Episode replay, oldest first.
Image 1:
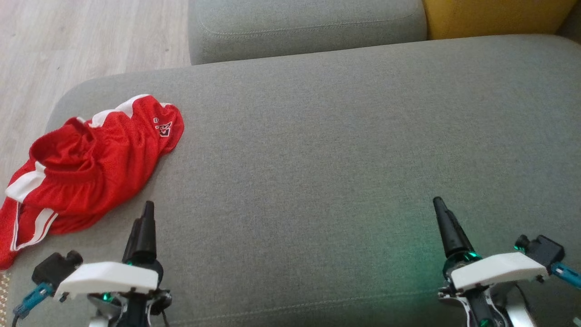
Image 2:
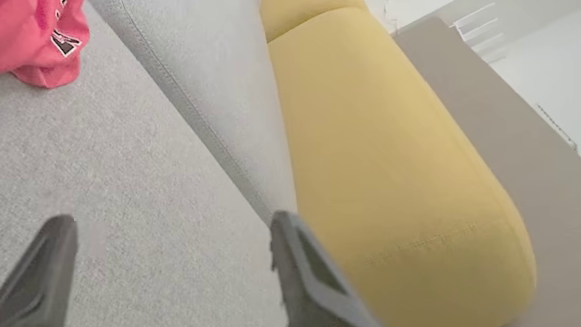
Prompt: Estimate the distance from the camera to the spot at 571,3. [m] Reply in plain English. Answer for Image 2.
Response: About 2.14 meters from the camera.

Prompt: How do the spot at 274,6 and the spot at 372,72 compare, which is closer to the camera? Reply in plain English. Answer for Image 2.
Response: The spot at 372,72, it seems.

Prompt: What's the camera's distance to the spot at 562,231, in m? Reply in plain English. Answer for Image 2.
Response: Roughly 1.14 meters.

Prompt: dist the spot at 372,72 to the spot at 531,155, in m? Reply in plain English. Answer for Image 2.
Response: Around 0.43 meters.

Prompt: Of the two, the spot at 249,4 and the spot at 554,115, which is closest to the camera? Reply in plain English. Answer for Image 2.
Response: The closer one is the spot at 249,4.

